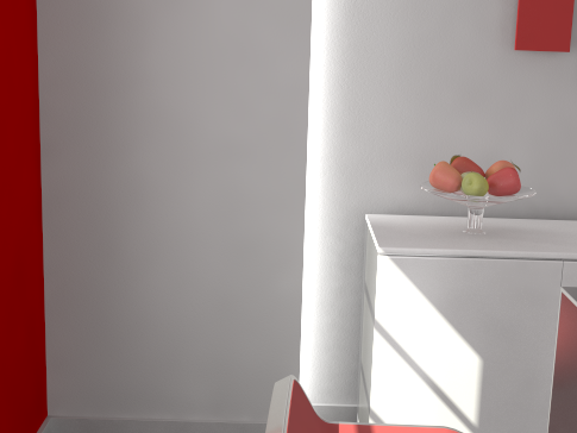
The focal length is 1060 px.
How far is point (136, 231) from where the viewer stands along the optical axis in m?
3.86

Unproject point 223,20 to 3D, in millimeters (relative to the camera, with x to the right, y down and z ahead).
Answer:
(-226, -677, 3723)

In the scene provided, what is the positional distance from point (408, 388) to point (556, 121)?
1227 millimetres

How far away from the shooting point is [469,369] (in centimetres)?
345

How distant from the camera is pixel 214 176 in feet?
12.5

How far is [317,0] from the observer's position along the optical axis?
12.8 ft

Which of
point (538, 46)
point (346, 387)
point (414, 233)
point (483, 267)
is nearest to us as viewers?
point (483, 267)

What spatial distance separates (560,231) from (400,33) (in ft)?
3.06

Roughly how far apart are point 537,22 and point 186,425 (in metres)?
1.98

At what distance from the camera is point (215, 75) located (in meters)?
3.76

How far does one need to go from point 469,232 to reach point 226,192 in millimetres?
882

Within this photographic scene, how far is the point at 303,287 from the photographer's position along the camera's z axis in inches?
162

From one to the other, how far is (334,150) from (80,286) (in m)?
1.08

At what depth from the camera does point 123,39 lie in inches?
147

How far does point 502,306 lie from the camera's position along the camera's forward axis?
3.41m

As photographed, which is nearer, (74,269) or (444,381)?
(444,381)

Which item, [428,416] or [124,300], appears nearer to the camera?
[428,416]

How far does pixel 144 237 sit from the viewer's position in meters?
3.86

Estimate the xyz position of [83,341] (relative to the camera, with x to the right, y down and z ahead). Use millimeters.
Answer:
(-762, 469, 3930)

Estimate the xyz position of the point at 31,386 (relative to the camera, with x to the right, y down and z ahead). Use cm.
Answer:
(-91, 60, 372)

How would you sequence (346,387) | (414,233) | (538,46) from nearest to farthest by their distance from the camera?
(414,233) → (538,46) → (346,387)

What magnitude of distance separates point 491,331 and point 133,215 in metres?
1.35

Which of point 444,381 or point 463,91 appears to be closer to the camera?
point 444,381
